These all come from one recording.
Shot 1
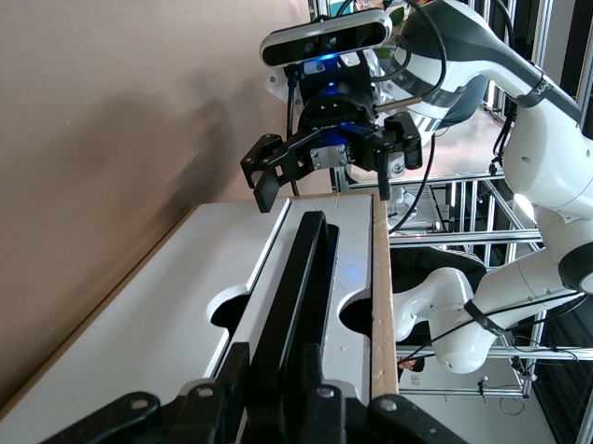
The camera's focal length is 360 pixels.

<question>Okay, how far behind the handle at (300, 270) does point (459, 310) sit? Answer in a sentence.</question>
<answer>Point (459, 310) is farther by 57.3 cm.</answer>
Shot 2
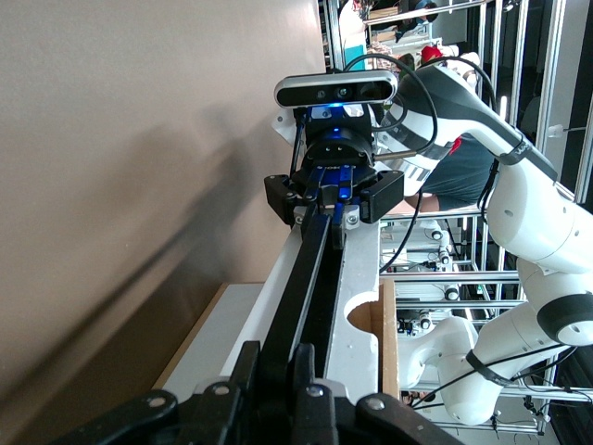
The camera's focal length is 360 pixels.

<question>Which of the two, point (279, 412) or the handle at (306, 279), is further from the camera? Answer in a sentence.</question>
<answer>The handle at (306, 279) is the more distant one.</answer>
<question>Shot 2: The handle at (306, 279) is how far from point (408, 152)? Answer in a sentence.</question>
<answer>I'd say 28.1 cm.</answer>
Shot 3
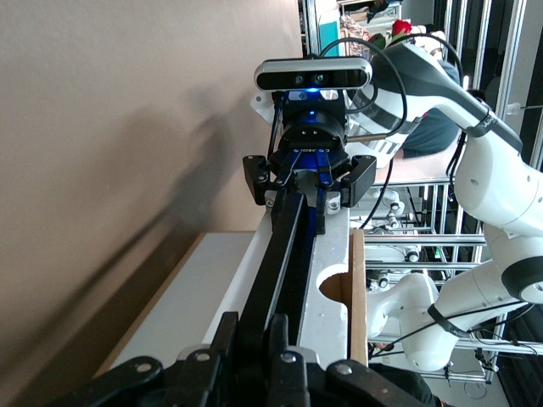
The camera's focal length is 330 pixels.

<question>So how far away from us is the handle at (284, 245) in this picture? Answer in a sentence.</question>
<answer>I'd estimate 19.8 cm.</answer>
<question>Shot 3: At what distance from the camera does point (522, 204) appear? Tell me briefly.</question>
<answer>Depth: 50.0 cm.</answer>
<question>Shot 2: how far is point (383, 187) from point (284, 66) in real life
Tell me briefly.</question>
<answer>roughly 60.0 cm</answer>
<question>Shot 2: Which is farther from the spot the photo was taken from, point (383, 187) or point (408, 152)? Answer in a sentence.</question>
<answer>I'd go with point (408, 152).</answer>
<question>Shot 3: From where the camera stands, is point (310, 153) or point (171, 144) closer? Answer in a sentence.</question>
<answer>The closer one is point (310, 153).</answer>
